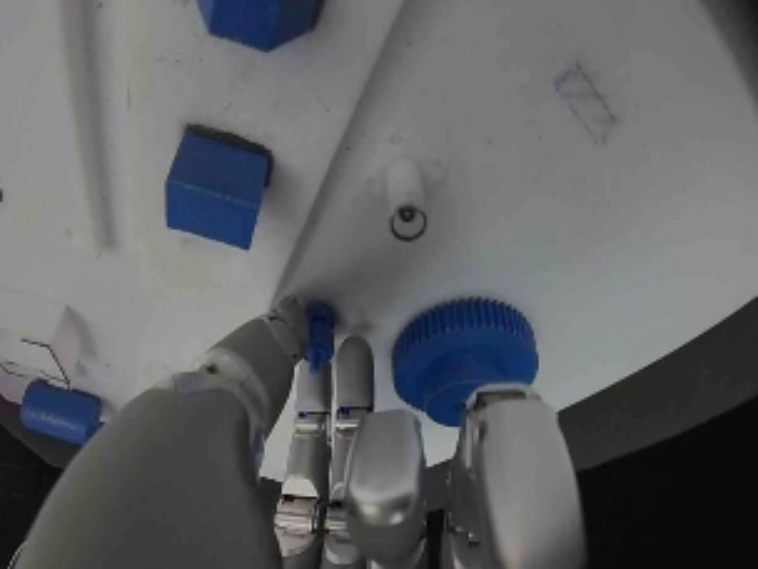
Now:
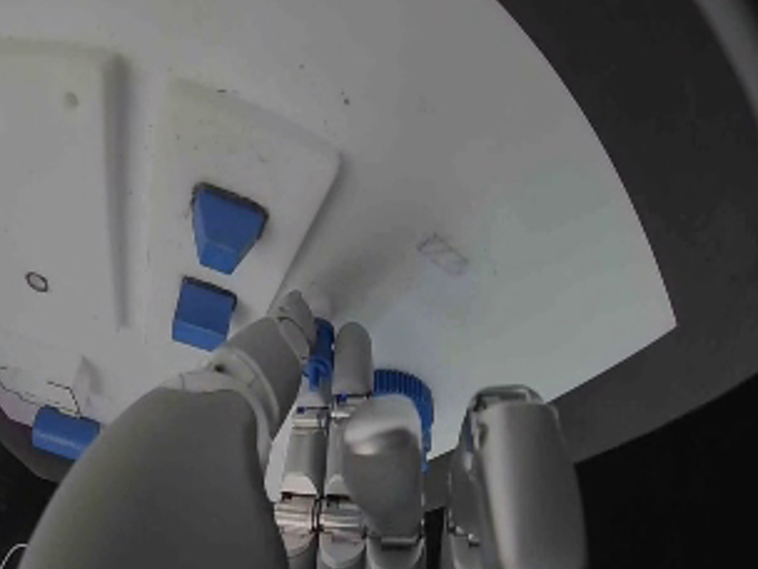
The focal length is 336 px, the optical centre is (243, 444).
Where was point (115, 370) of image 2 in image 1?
[107, 322]
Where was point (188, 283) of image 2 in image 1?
[193, 134]
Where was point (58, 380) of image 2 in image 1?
[33, 336]
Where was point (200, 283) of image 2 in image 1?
[213, 133]
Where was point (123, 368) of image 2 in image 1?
[116, 316]
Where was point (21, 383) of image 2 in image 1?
[0, 348]
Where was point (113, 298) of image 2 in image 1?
[85, 192]
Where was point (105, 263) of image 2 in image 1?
[68, 129]
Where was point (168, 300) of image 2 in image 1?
[163, 177]
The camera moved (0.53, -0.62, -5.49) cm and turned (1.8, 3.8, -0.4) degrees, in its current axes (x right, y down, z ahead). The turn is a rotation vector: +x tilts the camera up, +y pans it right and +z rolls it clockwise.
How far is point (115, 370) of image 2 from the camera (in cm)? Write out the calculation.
Same point in image 1: (107, 322)
Lens distortion: too large to triangulate
Depth by eye: about 20.4 cm
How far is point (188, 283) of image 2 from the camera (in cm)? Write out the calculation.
Same point in image 1: (193, 134)
Lens distortion: too large to triangulate
Depth by eye: about 11.8 cm
